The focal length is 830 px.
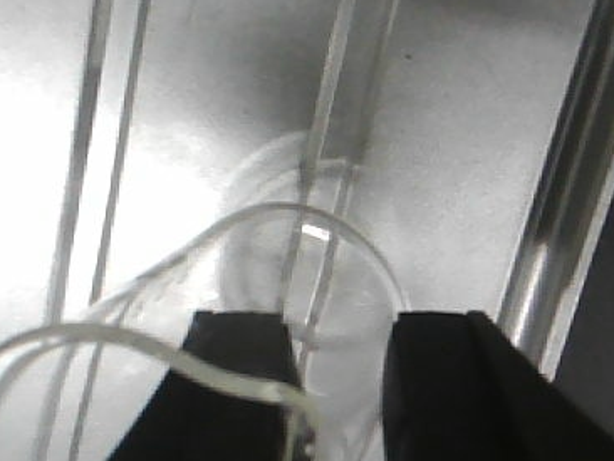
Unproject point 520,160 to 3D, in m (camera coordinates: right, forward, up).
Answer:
(0.044, 0.171, 0.015)

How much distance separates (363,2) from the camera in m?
0.163

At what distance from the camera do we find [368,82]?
0.167 m

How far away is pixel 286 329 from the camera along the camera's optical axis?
111 mm

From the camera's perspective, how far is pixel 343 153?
0.565 feet

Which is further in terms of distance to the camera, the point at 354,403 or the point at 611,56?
the point at 354,403

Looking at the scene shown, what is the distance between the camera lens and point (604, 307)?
0.182m

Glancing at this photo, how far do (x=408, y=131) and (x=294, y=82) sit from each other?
0.026 m

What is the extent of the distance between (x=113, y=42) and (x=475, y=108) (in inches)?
2.96

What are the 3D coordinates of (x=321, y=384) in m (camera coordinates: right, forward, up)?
(0.003, 0.188, -0.034)

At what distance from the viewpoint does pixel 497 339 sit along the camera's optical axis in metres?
0.106

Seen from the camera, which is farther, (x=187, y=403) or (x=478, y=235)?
(x=478, y=235)

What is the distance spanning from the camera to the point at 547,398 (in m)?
0.091

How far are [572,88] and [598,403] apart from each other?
7.2 centimetres

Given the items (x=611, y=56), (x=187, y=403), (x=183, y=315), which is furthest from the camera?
(x=183, y=315)

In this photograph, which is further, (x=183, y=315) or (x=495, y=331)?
(x=183, y=315)

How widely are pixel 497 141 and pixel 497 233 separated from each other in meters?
0.020

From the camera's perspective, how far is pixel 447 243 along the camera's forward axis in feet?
0.581

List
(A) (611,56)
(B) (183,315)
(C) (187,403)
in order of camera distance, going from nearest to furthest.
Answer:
(C) (187,403)
(A) (611,56)
(B) (183,315)

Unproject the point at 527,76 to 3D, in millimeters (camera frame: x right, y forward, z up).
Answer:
(45, 165, 31)

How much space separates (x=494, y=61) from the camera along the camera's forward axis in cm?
16.5

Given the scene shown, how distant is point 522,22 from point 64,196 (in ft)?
0.334

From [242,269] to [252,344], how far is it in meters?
0.076
